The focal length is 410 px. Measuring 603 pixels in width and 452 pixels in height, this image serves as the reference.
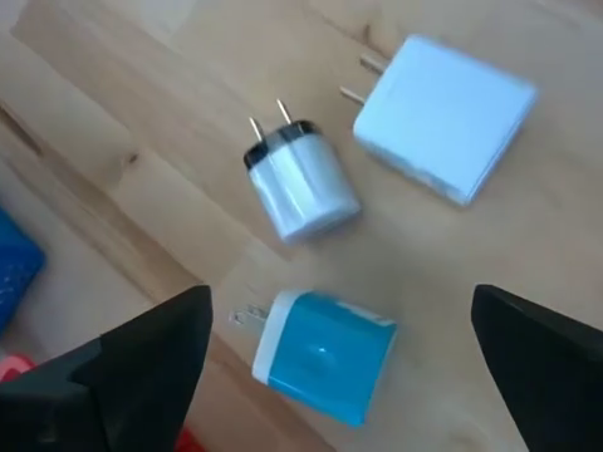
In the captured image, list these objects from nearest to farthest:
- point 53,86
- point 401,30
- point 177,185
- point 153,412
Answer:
point 153,412 < point 401,30 < point 177,185 < point 53,86

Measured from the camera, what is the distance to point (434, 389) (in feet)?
0.455

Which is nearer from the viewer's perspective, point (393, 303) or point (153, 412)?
point (153, 412)

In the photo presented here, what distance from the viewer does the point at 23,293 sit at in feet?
0.669

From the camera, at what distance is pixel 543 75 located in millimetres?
138

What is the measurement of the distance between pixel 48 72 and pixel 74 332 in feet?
0.446

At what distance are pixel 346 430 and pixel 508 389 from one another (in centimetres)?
7.5

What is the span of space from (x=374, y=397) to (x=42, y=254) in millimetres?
172

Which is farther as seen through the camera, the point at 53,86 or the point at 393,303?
the point at 53,86

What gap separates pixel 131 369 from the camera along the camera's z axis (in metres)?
0.066

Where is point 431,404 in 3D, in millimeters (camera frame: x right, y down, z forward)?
(45, 62, 138)

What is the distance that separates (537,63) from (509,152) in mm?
32

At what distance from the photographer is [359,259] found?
0.152 m

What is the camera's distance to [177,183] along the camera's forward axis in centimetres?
18.2

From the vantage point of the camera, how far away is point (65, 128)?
20.8 cm

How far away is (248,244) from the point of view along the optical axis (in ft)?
0.550

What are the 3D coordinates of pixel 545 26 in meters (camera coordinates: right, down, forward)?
(0.085, -0.069, 0.139)

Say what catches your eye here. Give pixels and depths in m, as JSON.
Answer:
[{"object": "white charger", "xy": [445, 116], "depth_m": 0.121}, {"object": "teal charger", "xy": [323, 368], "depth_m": 0.118}, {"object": "silver round plug", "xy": [302, 188], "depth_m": 0.131}]
